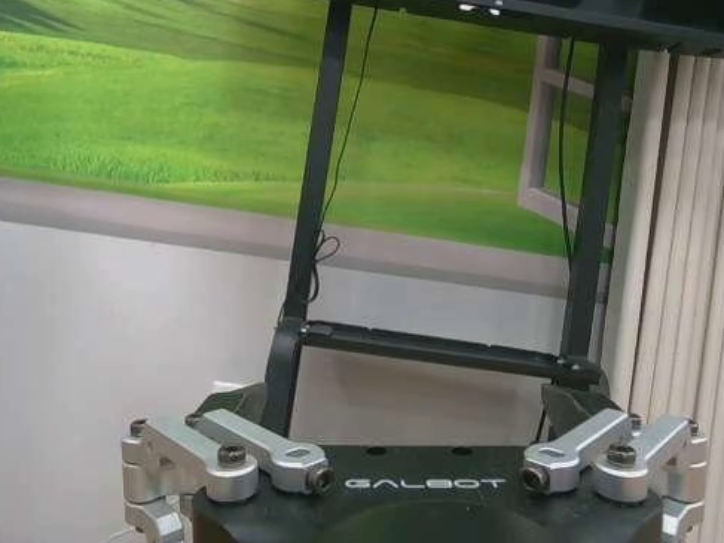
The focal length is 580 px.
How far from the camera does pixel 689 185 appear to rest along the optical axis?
3.491 feet

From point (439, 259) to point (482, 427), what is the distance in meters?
0.36

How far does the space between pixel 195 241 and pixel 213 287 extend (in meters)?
0.10

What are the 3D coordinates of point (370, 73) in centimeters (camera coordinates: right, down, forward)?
(1.8, -40.0, 116.7)

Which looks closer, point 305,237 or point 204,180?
point 305,237

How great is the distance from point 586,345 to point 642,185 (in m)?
0.32

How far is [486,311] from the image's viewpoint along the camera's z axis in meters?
1.19

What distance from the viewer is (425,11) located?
0.98 m

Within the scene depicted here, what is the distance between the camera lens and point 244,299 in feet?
3.82

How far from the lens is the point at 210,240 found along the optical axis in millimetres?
1158

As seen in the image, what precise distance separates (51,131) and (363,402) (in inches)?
32.05

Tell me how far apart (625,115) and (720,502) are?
765mm

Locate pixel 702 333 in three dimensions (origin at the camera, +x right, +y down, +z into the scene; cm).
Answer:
(63.7, 11.7, 106.9)

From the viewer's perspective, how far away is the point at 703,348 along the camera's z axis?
1.07 metres

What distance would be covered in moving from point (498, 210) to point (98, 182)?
79.8cm

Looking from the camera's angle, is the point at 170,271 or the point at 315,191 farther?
the point at 170,271

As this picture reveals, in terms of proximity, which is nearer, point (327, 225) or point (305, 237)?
point (305, 237)

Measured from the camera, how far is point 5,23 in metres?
1.13

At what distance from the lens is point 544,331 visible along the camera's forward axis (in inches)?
46.99

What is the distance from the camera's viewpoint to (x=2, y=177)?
1137 millimetres

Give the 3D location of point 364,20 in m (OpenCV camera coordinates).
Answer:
(0.006, -0.506, 1.157)
